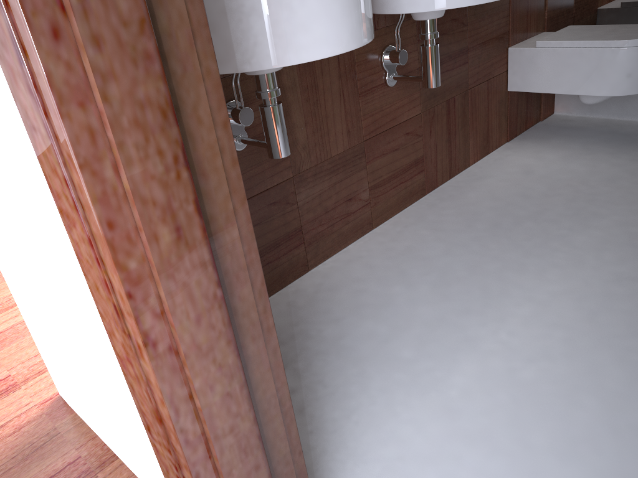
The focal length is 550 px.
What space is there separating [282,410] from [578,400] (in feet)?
2.29

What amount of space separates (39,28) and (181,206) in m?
0.18

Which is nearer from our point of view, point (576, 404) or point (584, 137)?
point (576, 404)

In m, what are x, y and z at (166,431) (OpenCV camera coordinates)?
(-0.17, 0.21, 0.60)

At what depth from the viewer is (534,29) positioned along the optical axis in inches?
93.9

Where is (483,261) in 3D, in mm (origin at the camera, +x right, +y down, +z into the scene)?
(486, 65, 1629)

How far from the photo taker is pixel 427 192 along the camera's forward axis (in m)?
2.09

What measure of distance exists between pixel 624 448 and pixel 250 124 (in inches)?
40.8

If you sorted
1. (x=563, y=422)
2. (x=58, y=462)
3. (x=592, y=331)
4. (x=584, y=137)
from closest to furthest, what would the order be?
(x=563, y=422), (x=58, y=462), (x=592, y=331), (x=584, y=137)

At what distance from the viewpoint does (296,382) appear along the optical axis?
1282 mm

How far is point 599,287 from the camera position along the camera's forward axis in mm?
1437

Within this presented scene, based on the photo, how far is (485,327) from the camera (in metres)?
1.36

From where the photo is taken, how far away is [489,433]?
42.4 inches

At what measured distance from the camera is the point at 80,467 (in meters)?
1.14

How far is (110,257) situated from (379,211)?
147cm

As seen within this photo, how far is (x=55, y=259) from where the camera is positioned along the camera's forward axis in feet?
2.69

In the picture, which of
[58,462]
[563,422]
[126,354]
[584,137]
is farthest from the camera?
[584,137]

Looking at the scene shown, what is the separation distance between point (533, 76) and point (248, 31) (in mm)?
1656

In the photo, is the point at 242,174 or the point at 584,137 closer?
the point at 242,174

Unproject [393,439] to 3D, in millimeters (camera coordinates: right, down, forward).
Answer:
(148, 398, 1099)

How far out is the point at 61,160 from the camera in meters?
0.46

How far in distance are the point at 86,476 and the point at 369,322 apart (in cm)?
73

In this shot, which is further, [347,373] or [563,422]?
[347,373]
